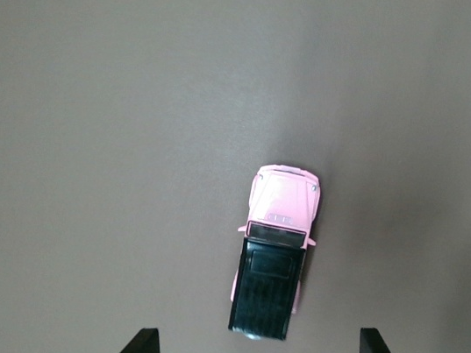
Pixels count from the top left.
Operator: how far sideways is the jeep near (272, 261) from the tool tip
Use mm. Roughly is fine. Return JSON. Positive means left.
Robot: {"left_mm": -4}
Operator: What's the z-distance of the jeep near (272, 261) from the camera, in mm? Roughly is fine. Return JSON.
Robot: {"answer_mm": 237}
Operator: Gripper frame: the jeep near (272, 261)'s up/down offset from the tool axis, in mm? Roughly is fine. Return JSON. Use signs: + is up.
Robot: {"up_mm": 18}
